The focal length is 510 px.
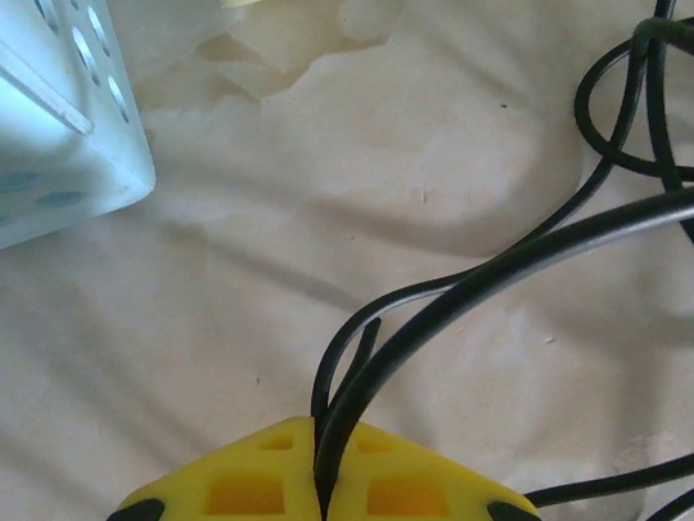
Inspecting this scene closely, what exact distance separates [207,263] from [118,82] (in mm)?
43

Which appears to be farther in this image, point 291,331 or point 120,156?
point 291,331

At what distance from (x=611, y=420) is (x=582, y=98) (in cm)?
7.6

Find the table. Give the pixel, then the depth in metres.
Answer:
(213,283), 0.116 metres

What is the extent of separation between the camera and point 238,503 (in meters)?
0.073

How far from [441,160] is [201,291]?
0.065 meters

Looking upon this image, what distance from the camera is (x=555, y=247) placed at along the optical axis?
0.055 metres

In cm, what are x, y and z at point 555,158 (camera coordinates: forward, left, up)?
(12.4, -5.0, 2.4)

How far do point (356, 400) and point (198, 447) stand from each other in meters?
0.064

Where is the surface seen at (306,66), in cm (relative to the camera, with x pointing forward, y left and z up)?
(12.3, 1.0, 4.7)

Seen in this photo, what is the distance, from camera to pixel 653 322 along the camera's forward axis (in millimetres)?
121

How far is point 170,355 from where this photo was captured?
0.114 meters

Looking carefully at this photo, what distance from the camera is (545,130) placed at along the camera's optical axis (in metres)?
0.125

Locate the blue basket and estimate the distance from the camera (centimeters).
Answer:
[8, 104], 5.9 centimeters

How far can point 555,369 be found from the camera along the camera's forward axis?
11.8 cm

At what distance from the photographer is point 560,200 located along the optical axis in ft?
0.404

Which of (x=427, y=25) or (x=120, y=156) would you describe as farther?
(x=427, y=25)

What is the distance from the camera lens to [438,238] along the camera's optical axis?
12.0 centimetres
